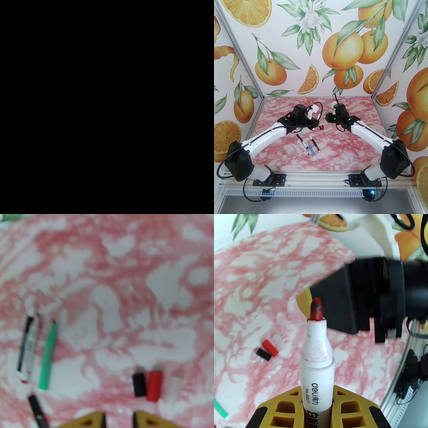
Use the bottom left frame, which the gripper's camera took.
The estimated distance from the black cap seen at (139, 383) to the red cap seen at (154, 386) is 20 mm.
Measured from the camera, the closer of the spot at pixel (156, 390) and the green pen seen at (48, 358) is the spot at pixel (156, 390).
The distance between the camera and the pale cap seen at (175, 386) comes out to 231 mm.
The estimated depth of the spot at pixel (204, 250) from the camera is 259 mm.
